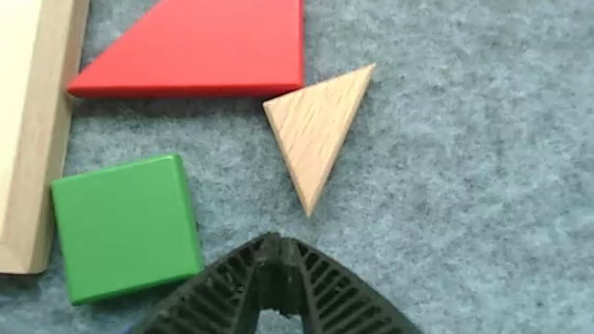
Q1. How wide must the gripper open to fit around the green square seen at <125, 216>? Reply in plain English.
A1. The real width of the green square seen at <125, 216> is roughly 3.5 centimeters.

